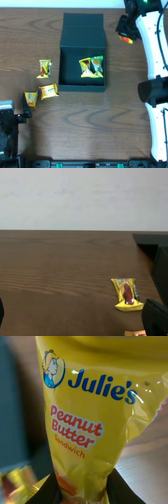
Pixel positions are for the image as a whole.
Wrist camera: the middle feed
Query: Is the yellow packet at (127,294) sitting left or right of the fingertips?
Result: Right
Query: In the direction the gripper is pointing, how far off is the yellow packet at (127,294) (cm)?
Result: 14.9 centimeters
